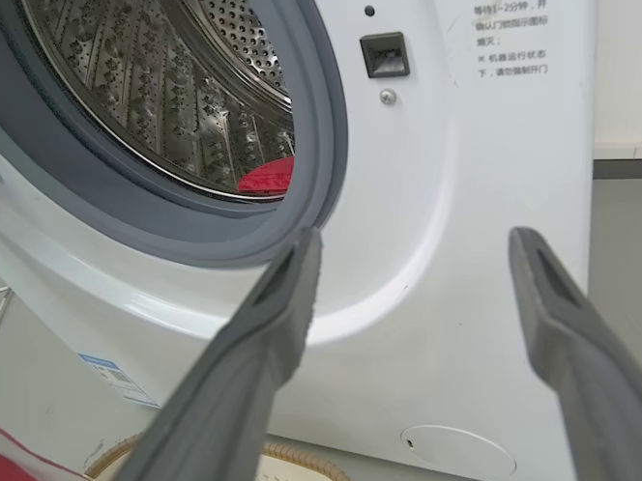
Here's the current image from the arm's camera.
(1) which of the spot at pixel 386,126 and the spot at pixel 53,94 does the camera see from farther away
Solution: the spot at pixel 53,94
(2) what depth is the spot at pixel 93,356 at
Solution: 25.9 inches
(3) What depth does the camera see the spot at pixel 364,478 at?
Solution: 22.2 inches
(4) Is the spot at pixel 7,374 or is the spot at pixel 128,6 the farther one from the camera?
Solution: the spot at pixel 7,374
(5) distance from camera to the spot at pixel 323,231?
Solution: 13.6 inches
